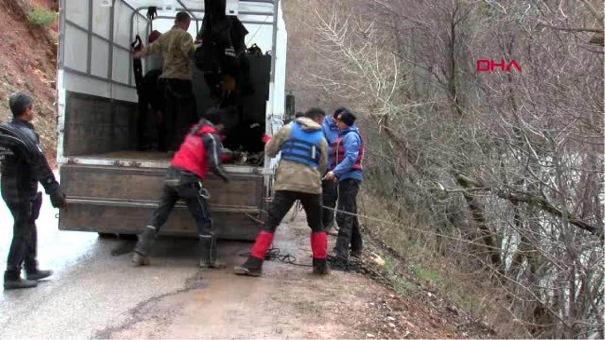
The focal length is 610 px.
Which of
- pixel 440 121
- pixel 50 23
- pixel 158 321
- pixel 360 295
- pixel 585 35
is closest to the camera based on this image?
pixel 158 321

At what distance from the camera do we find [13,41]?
872 inches

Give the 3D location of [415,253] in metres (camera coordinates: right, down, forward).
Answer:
(1.96, 1.44, 10.58)

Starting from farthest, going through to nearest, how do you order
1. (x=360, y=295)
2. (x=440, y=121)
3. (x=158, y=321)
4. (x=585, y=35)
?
1. (x=440, y=121)
2. (x=585, y=35)
3. (x=360, y=295)
4. (x=158, y=321)

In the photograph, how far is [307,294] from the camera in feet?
20.1

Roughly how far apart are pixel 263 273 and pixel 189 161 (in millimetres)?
1498

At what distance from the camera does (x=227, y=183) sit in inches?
265

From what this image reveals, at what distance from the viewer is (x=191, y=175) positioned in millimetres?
6480

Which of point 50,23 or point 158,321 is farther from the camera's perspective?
point 50,23

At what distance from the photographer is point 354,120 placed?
7.47 m

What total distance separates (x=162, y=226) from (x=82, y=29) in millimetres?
2821

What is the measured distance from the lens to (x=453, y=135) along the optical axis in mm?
11844

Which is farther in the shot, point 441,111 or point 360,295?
point 441,111

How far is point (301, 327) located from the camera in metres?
5.18

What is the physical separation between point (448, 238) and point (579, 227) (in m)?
2.15

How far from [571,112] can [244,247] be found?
4547 mm

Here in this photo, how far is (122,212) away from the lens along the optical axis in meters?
6.84

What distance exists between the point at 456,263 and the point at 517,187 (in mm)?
2408

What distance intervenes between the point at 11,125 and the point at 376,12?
10.7 metres

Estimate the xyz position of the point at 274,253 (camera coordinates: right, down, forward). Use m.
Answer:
(-0.36, 1.05, 7.72)

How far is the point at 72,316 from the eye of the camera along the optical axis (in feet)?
17.0

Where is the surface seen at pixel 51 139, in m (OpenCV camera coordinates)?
(-8.36, -1.01, 20.33)

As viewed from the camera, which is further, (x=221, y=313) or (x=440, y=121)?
(x=440, y=121)
